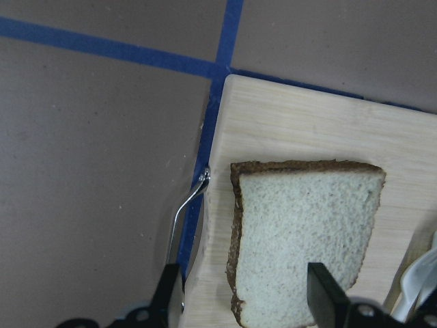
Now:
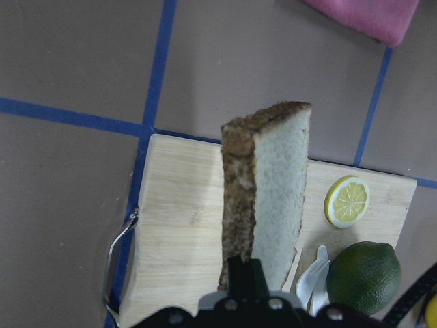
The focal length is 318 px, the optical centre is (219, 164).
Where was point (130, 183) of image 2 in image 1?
[200, 138]
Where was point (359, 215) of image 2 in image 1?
out of view
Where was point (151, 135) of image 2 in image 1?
[227, 76]
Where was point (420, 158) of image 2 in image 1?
out of view
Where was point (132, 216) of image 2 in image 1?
[201, 178]
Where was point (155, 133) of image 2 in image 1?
[231, 74]
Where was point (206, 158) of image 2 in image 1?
[297, 106]
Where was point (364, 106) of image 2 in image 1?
out of view
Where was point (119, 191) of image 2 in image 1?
[186, 148]
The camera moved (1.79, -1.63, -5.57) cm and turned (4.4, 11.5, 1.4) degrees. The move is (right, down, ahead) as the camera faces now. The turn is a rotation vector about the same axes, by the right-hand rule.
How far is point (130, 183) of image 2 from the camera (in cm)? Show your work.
Same point in image 1: (200, 138)
Lens distortion: small
Without the rotation = (200, 138) rotated by (-4.4, -11.5, -1.4) degrees = (134, 163)
Shift in y = 163 − 183 = -20 px
Pixels from centre = 163 − 164 = -1 px
Depth = (focal length × move down − pixels from centre × move ahead) / shift = (318 × (-1.63) − (-1) × (-5.57)) / (-20) = (-518.34 − 5.57) / (-20) = -523.91 / (-20) = 26.2 cm
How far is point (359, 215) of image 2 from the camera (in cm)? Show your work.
Same point in image 1: out of view, so can't triangulate
Estimated depth ≈ 35.2 cm
